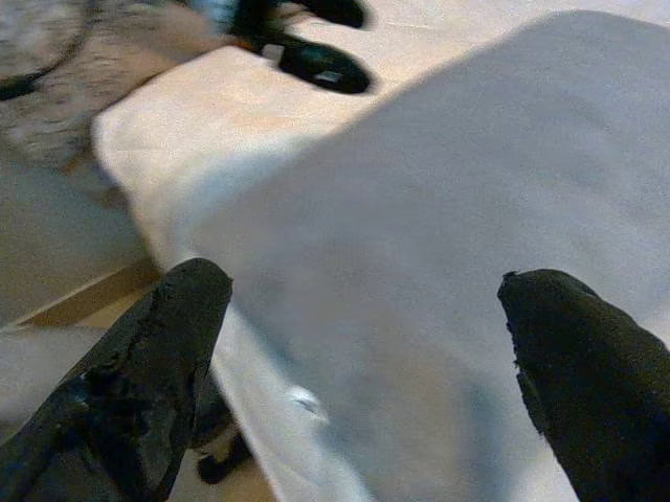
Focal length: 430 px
the depth at the surface at <367, 75>?
=> 250 millimetres
Is the surface at <224, 151> or the surface at <46, 297> the nearer one?
=> the surface at <224, 151>
How far is the surface at <48, 129> from me, looking through this camera?
=> 509 millimetres
Guess how far the surface at <303, 70> is from the lens.
=> 259 millimetres
The surface at <530, 313> — depth?
=> 90 millimetres
distance the surface at <48, 129> and the surface at <46, 297>
=> 521 millimetres
Estimate the true distance between the surface at <367, 75> and the surface at <303, 70>.
=> 41 millimetres
From where this photo was taken, how far away is the surface at <551, 275>?
=> 92 millimetres
